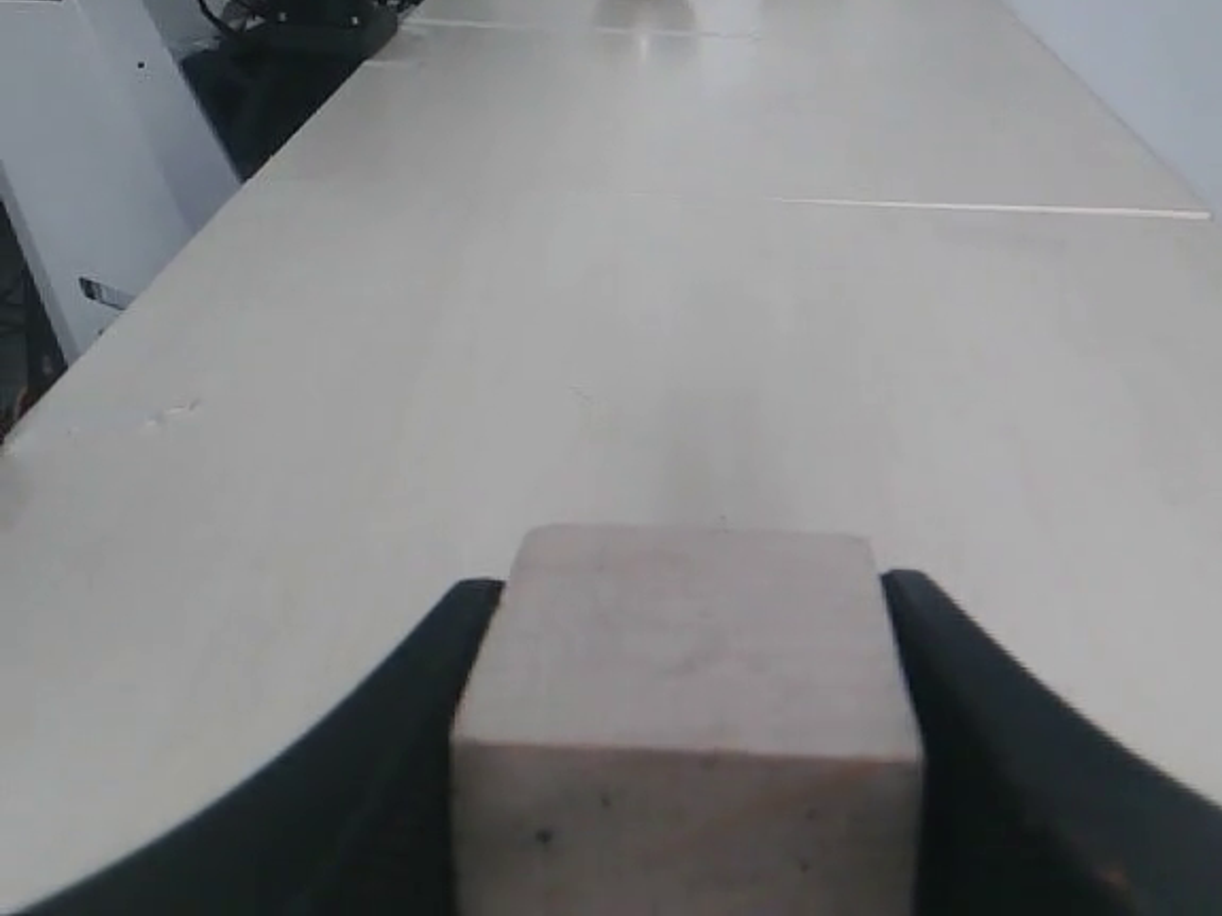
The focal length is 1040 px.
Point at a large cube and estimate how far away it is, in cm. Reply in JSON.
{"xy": [687, 740], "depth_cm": 8.3}
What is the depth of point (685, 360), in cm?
58.5
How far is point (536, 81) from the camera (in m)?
0.99
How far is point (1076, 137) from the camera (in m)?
0.90
